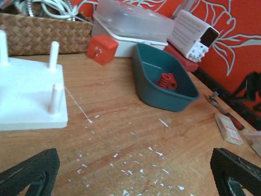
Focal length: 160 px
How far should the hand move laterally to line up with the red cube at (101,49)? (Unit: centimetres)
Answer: left by 8.7cm
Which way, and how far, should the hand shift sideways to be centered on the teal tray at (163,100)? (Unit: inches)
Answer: right by 2.6in
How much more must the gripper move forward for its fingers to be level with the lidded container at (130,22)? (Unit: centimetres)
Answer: 43.3cm
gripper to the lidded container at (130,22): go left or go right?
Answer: left
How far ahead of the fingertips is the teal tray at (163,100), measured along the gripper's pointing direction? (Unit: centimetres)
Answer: 26.8cm
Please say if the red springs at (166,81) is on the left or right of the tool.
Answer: right
